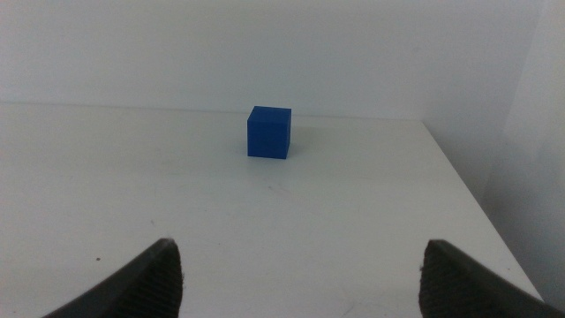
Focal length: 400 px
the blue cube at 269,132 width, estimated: 5.3 centimeters
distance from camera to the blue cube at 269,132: 49.0 centimeters
